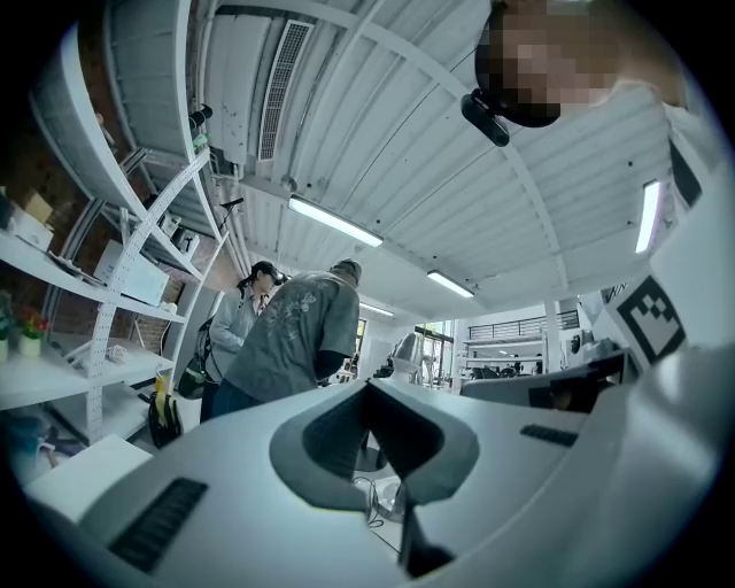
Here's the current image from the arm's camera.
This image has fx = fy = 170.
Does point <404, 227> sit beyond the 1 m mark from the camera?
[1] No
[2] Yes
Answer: [2] Yes
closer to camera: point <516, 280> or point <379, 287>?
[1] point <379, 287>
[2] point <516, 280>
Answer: [2] point <516, 280>
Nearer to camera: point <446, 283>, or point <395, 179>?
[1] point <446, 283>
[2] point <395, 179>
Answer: [2] point <395, 179>
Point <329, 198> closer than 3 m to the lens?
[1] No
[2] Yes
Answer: [2] Yes
